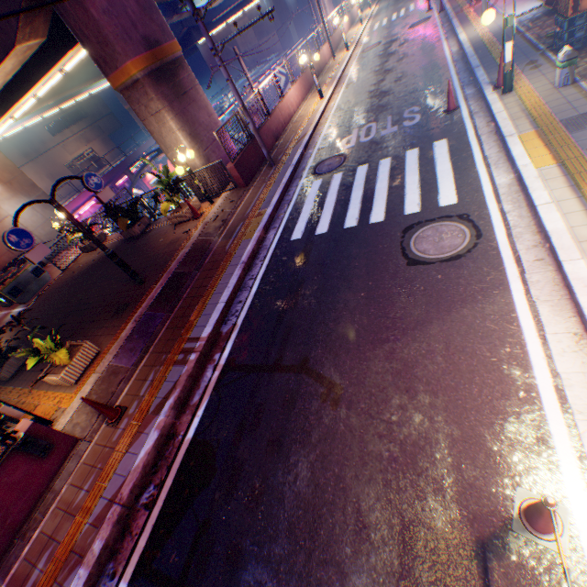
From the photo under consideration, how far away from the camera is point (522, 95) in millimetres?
7508

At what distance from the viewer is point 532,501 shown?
283cm

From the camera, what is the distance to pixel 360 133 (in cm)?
1112

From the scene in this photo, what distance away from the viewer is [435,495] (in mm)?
3211

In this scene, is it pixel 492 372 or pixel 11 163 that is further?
pixel 11 163

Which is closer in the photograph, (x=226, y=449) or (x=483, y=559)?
(x=483, y=559)

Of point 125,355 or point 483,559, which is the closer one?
point 483,559

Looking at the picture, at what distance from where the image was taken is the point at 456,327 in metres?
4.38

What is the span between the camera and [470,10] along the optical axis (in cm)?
1527

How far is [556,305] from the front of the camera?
3.96 m

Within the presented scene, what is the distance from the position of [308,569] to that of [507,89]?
11.1 metres

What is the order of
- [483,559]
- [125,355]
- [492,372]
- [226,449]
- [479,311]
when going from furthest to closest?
[125,355] → [226,449] → [479,311] → [492,372] → [483,559]

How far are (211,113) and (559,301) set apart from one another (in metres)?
14.0

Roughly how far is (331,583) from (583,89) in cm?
1037

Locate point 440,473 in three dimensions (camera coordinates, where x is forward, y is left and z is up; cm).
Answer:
(332, -166, -204)

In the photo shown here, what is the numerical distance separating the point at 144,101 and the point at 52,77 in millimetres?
5379

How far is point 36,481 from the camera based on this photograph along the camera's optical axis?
5324mm

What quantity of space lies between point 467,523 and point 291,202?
884 cm

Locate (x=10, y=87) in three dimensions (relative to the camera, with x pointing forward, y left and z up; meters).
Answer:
(12.43, 11.98, 8.72)

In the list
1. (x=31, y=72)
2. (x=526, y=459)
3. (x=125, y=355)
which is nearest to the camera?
(x=526, y=459)

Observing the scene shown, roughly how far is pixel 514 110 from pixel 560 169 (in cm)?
304

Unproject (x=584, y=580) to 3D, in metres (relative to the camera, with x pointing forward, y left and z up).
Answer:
(2.44, -2.42, -2.39)

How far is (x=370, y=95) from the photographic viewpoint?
1373 cm
